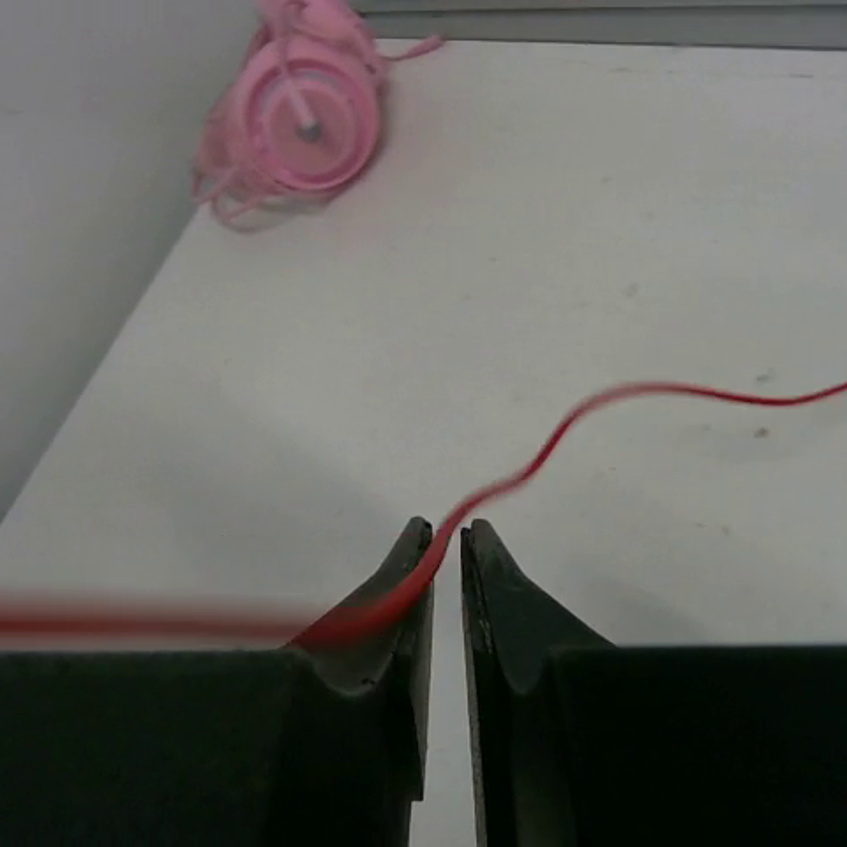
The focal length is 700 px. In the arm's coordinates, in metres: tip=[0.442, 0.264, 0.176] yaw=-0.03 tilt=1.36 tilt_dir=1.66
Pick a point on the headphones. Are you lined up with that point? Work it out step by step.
Headphones: at (292, 133)
Where the gripper would land if lowered vertically: (678, 659)
Gap right in the picture ≈ -0.192 m
Gap up in the picture ≈ 0.364 m
Picture right, in the arm's axes = (cos(yaw), sin(yaw)) = (cos(-0.03), sin(-0.03)) = (1.000, -0.030)
Picture up, in the arm's axes = (-sin(yaw), cos(yaw)) = (0.030, 1.000)
Move = gap right · picture right + gap up · picture up = -0.192 · (1.000, -0.030) + 0.364 · (0.030, 1.000) = (-0.181, 0.370) m
New position = tip + move = (0.442, 0.264) + (-0.181, 0.370) = (0.261, 0.634) m
Distance to move = √((-0.181)² + 0.370²) = 0.412 m
Lined up (within 0.02 m)? 0.412 ≥ 0.02, so no
